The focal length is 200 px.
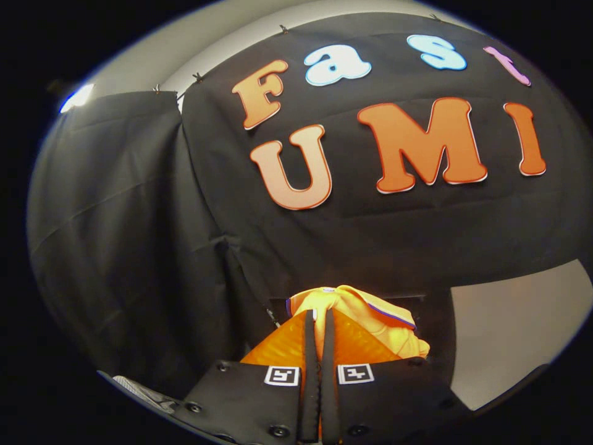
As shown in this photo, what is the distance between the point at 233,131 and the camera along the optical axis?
76.7 centimetres

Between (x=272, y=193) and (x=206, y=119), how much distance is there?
22.73 inches

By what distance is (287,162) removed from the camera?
2.328ft

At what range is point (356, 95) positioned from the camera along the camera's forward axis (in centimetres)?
49.2

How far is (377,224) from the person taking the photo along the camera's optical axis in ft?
2.121

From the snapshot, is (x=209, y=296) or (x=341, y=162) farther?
(x=209, y=296)

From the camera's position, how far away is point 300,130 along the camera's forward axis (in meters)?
0.633

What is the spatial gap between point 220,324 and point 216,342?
0.369 ft

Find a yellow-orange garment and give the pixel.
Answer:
[366, 315]

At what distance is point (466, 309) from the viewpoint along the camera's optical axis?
0.919 ft

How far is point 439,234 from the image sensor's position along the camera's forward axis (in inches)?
21.68

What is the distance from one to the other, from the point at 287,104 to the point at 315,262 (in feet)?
2.442

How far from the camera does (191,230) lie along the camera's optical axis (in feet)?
2.590

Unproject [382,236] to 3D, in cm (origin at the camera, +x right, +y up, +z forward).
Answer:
(30.0, -5.6, 65.6)

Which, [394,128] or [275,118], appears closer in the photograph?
[394,128]

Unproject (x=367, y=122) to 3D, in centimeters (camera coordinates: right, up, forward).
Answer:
(21.2, 36.3, 51.7)

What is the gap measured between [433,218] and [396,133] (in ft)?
1.108

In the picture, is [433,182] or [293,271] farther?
[293,271]
